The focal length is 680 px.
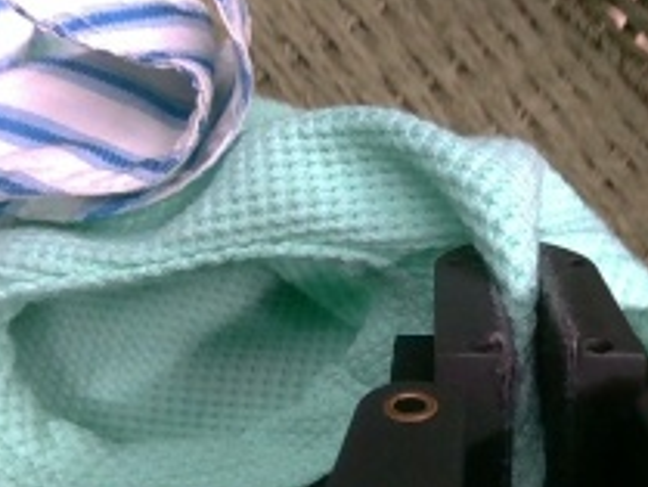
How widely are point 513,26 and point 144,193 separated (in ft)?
0.377

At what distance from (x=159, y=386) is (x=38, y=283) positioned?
39mm

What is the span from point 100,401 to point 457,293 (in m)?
0.077

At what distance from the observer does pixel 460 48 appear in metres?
0.174

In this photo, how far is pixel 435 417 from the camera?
6.8 cm

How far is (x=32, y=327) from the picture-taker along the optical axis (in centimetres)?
13.1

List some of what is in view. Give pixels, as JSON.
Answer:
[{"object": "mint-green waffle-weave cloth", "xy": [181, 336]}]

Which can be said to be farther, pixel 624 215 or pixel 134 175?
pixel 624 215

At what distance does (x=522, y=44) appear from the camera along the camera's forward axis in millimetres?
174

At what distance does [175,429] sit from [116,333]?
0.070 feet

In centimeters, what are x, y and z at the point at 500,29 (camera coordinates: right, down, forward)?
(4.7, -5.7, 17.6)

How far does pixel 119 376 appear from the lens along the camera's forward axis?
0.135 meters

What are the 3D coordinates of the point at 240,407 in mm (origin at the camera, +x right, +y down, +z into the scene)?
(-16, 32, 136)

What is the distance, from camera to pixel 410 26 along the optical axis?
0.577 ft

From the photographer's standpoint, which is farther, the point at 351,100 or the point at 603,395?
the point at 351,100

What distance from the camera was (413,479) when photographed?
6.0cm

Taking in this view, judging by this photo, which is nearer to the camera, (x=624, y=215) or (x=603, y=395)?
(x=603, y=395)

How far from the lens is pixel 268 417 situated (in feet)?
0.443
